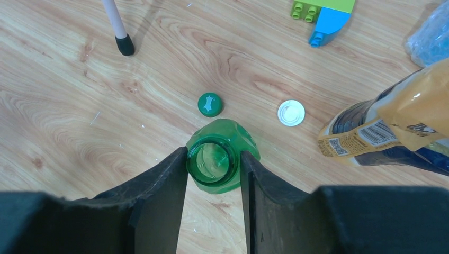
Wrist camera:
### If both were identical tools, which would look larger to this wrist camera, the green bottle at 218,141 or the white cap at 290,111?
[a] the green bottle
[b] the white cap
[a] the green bottle

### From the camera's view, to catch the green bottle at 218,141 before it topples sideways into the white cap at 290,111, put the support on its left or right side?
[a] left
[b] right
[b] right

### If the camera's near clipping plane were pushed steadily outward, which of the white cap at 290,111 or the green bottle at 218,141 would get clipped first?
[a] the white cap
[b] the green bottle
[b] the green bottle

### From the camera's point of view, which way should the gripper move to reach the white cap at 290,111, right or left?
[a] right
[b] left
[a] right

